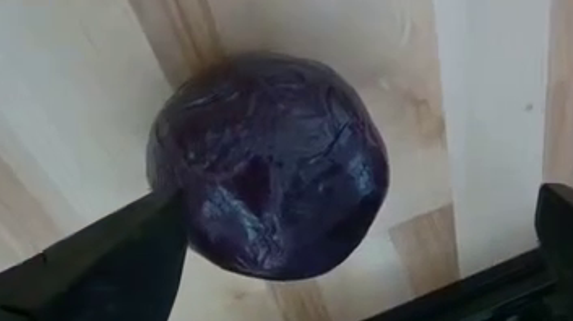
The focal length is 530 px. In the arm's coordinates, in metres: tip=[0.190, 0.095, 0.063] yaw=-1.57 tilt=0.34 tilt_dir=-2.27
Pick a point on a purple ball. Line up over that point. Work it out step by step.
Purple ball: at (268, 162)
Going straight down, the gripper lands at: (333, 140)
Offset right in the image ≈ -0.017 m
Offset up in the image ≈ -0.003 m
Image right, in the arm's axes = (cos(yaw), sin(yaw)) = (cos(-1.57), sin(-1.57)) = (0.001, -1.000)
Image up, in the arm's axes = (-sin(yaw), cos(yaw)) = (1.000, 0.001)
Move = offset right × image right + offset up × image up = -0.017 × (0.001, -1.000) + (-0.003) × (1.000, 0.001) = (-0.003, 0.017) m
Goal = tip + move = (0.190, 0.095) + (-0.003, 0.017) = (0.187, 0.112) m
Distance to move = √((-0.003)² + 0.017²) = 0.017 m
Lined up already (within 0.02 m)? 0.017 < 0.02, so yes
